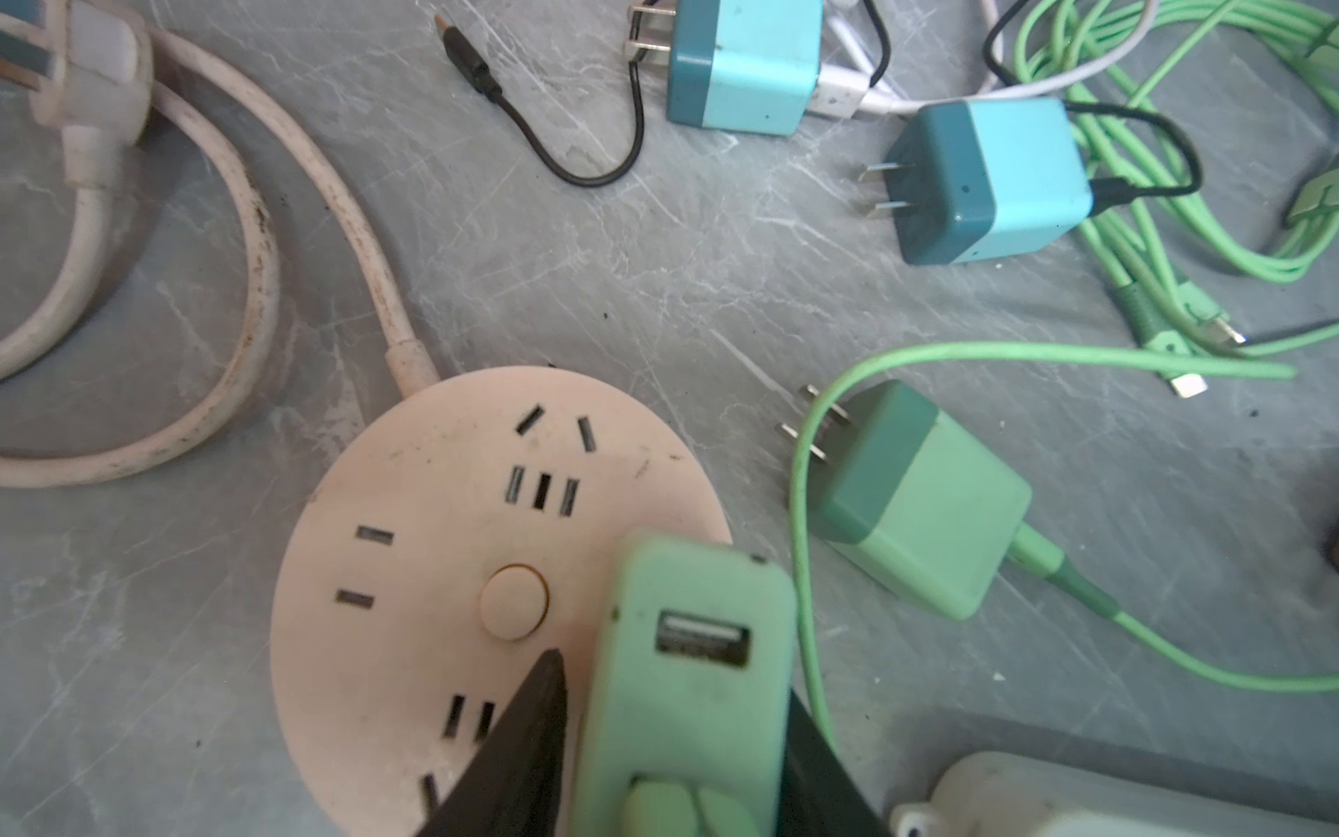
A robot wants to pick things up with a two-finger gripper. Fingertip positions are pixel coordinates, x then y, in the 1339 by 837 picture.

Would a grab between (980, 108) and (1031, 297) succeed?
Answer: No

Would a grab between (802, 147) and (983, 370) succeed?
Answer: No

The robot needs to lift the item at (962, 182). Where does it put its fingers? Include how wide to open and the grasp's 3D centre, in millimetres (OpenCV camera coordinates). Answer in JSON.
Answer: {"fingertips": [[872, 99], [1051, 310]], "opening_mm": 88, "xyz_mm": [102, -64, 157]}

